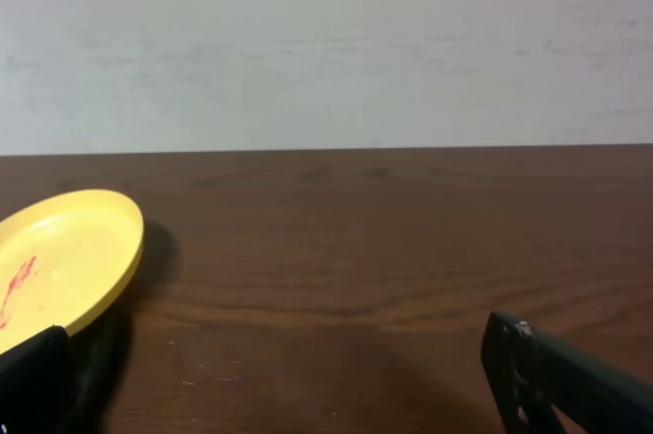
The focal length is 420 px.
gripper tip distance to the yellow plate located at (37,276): 13.0 in.
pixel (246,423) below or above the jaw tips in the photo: Below.
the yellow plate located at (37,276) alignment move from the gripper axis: Left: 7.9 in, down: 5.3 in.
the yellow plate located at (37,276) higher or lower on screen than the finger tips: Higher.
